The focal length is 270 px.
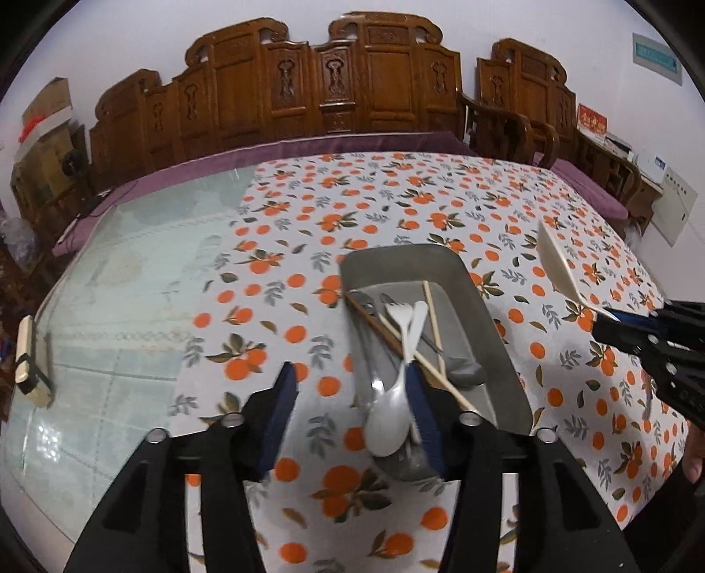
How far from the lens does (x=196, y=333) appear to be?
0.265 meters

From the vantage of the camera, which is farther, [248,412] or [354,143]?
[354,143]

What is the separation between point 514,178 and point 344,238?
0.476m

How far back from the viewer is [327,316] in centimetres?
27.8

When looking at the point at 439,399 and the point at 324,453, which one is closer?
the point at 439,399

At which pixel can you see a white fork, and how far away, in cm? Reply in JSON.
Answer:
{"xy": [398, 319], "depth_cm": 24.7}

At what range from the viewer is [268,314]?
0.926ft

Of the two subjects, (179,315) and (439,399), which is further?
(179,315)

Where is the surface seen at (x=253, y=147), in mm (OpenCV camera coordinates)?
(-433, -670, 1002)

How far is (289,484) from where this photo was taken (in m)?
0.173

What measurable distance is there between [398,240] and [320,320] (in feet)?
0.529

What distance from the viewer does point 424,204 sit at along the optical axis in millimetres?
417

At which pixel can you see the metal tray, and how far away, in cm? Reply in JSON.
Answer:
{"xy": [484, 308], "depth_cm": 21.5}

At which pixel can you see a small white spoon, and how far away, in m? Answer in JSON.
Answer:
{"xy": [387, 423], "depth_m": 0.186}

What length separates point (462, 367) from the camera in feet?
0.705

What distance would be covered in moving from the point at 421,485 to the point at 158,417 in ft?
0.839

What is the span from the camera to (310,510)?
0.159 meters

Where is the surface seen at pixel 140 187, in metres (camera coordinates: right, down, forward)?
(-1.008, -0.534, 0.914)

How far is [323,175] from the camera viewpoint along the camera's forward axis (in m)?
0.501

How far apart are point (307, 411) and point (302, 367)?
0.043 m

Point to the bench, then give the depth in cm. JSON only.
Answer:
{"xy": [389, 81], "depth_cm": 91.6}
